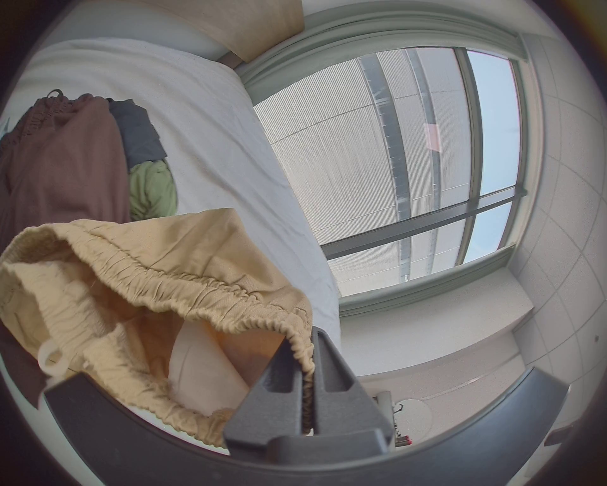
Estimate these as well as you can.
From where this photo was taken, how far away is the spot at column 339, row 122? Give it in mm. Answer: 946 millimetres
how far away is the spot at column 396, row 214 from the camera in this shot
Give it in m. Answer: 1.378 metres
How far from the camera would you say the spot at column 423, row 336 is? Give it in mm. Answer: 1507 millimetres
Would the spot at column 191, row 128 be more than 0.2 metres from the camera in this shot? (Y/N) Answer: Y
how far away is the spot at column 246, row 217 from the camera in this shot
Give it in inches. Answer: 19.2 inches
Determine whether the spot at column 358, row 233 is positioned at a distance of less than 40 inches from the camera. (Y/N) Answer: N
